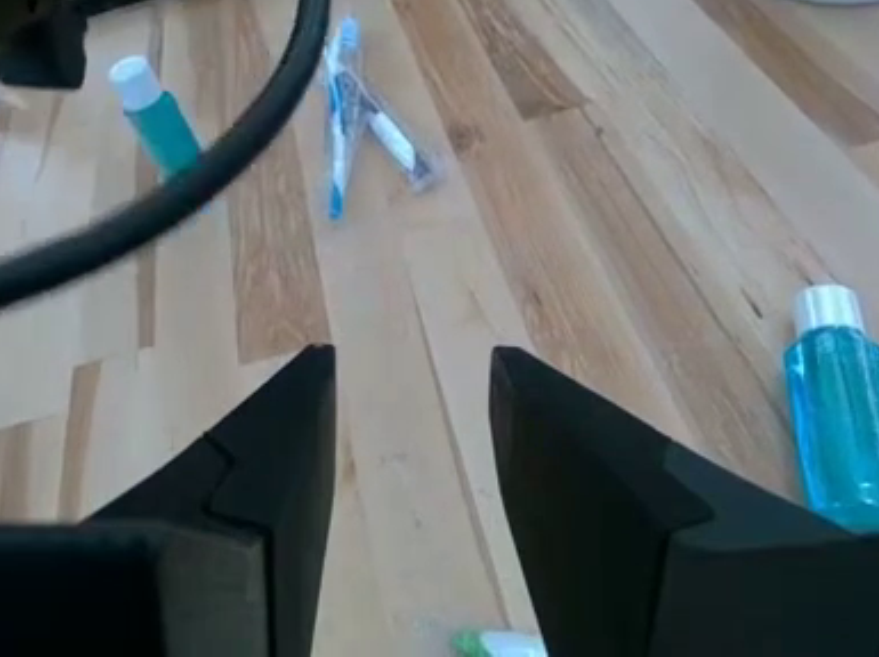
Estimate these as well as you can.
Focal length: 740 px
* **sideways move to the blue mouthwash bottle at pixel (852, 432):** right by 16 cm
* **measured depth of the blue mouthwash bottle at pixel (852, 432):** 25 cm
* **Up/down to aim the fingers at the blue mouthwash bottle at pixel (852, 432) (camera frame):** down
